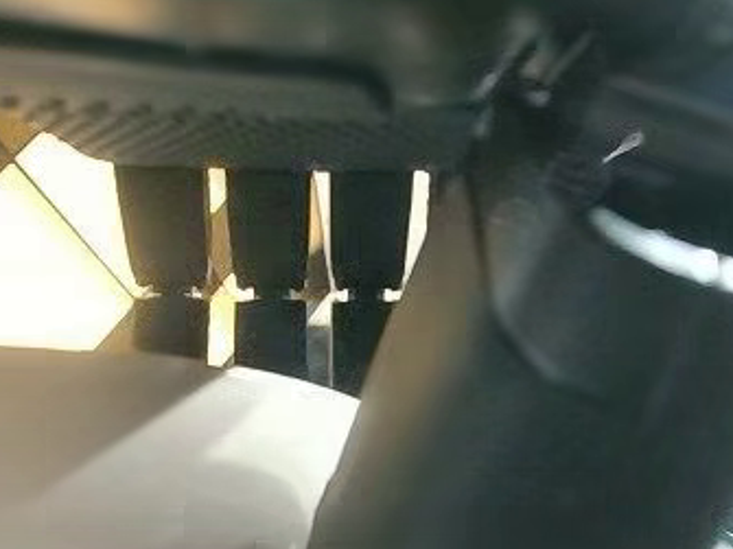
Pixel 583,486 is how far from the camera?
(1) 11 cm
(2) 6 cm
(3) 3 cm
(2)
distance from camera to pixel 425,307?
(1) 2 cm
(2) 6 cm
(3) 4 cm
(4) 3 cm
(2)
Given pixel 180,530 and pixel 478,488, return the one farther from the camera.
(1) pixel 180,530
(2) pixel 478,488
(1)
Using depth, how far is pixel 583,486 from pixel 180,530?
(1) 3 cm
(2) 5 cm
(2)
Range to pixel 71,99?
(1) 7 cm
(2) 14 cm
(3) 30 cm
(1)
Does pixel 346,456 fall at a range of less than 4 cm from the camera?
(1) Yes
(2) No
(2)
